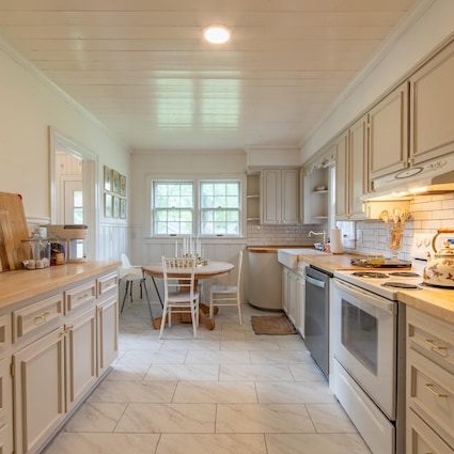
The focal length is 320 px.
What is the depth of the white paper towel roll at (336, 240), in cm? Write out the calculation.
Endpoints: (335, 227), (337, 253)
Real size: about 29.0 cm
Size in pixels = sqrt((337 - 335)^2 + (253 - 227)^2) = 26 px
Distance from the camera = focal length * real size / size in pixels = 320 * 29.0 / 26 = 356.9 cm
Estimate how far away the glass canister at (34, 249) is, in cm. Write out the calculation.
Endpoints: (35, 233), (35, 269)
Real size: about 24.3 cm
Size in pixels = 269 - 233 = 36 px
Distance from the camera = focal length * real size / size in pixels = 320 * 24.3 / 36 = 216.0 cm
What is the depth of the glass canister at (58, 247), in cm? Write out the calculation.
Endpoints: (54, 233), (57, 265)
Real size: about 24.1 cm
Size in pixels = sqrt((57 - 54)^2 + (265 - 233)^2) = 32 px
Distance from the camera = focal length * real size / size in pixels = 320 * 24.1 / 32 = 241.0 cm
